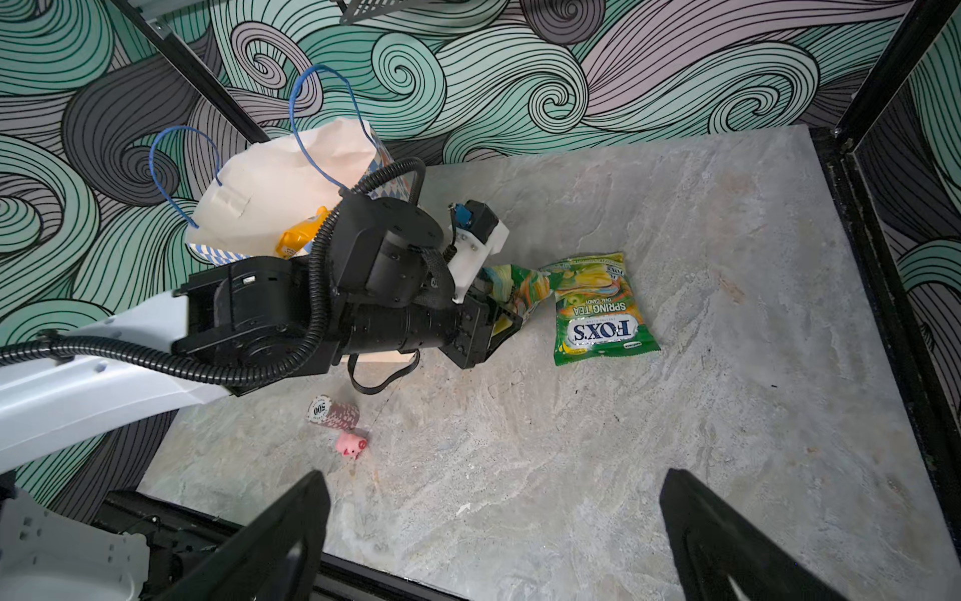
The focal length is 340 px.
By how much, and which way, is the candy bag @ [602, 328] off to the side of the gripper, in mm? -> Around 154mm to the right.
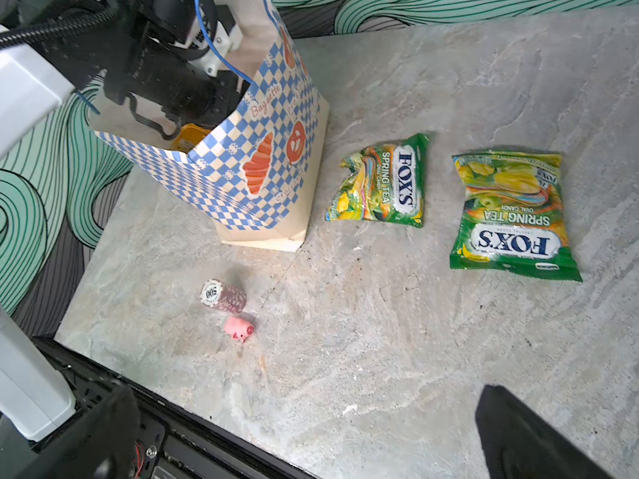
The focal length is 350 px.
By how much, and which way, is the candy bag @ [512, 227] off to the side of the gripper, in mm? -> Around 256mm to the right.
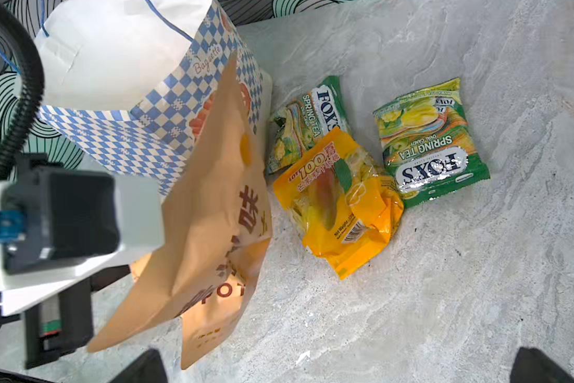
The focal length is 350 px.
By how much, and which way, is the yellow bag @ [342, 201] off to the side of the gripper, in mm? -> Around 11mm to the right.
